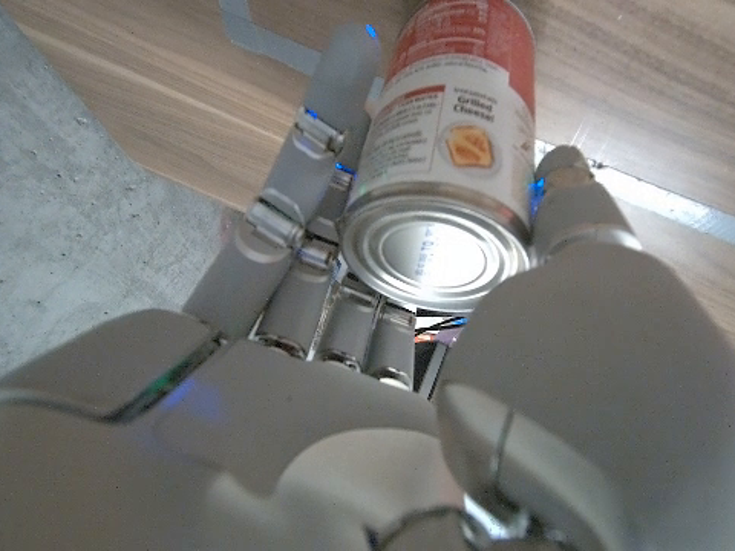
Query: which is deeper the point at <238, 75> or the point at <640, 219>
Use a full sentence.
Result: Seen from the camera, of the point at <238, 75> and the point at <640, 219> the further one is the point at <238, 75>.
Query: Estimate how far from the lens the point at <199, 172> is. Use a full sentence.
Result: The estimated depth of the point at <199, 172> from the camera is 402 mm.
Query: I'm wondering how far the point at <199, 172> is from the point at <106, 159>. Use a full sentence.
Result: The distance of the point at <106, 159> from the point at <199, 172> is about 127 mm.
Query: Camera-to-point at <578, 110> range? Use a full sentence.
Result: The camera sees the point at <578, 110> at a depth of 167 mm.
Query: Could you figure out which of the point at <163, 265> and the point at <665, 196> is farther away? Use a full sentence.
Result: In this photo, of the point at <163, 265> and the point at <665, 196>, the more distant one is the point at <163, 265>.
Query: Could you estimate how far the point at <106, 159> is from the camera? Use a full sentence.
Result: The camera sees the point at <106, 159> at a depth of 435 mm.
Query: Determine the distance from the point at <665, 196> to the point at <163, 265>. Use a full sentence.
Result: In the real scene, the point at <665, 196> and the point at <163, 265> are separated by 662 mm, point to point.
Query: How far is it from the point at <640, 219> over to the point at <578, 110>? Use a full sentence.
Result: The vector from the point at <640, 219> to the point at <578, 110> has a length of 90 mm.
